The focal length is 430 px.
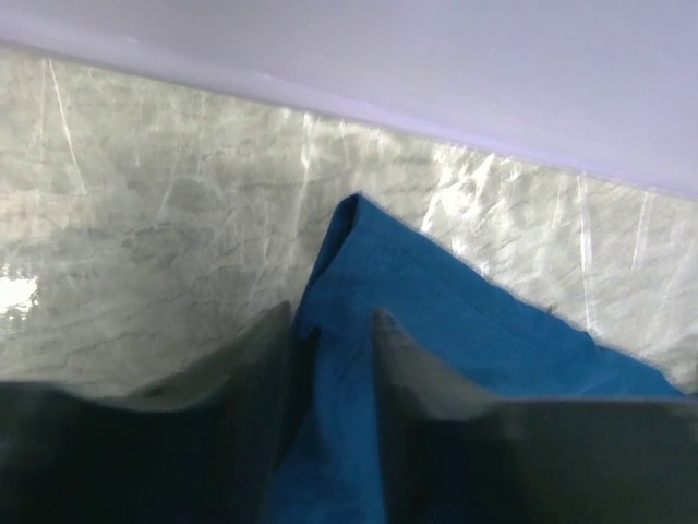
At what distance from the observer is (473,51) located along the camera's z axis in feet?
0.699

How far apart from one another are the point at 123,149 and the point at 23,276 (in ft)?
0.156

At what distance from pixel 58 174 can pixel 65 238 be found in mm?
19

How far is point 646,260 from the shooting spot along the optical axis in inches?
12.38

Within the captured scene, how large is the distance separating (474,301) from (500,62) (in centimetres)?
12.6

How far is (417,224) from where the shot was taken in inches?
7.79

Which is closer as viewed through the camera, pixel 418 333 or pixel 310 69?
pixel 310 69

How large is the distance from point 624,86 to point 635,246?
111 millimetres

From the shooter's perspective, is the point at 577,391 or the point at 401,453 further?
the point at 577,391

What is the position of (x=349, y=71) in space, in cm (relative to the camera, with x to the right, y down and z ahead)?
(0.1, -7.9, 17.5)

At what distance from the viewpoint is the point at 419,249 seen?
190mm

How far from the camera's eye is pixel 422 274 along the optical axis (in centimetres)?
19.0

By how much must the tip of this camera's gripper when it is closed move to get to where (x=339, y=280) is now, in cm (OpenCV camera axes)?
(0.3, -1.2, 2.2)

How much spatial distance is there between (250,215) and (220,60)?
54 millimetres

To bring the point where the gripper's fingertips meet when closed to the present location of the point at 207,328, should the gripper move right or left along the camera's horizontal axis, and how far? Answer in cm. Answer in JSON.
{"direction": "left", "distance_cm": 4.3}

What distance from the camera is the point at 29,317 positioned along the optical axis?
4.81 inches

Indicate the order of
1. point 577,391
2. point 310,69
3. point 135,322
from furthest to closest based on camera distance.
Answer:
point 577,391 > point 310,69 > point 135,322

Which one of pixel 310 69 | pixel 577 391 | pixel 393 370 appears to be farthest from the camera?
pixel 577 391

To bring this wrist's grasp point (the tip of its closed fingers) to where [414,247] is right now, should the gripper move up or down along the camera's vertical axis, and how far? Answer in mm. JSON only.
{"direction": "up", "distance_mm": 25}

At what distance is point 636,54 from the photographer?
26.8 centimetres

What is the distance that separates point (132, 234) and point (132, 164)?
2.2 cm

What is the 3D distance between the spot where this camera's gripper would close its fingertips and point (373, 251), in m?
0.039

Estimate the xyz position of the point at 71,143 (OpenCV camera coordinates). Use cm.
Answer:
(-8.3, -3.6, 12.7)

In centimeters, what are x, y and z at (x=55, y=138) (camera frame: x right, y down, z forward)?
(-8.7, -3.7, 12.5)

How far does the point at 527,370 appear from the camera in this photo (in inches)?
9.07

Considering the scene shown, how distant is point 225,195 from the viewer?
0.151 meters
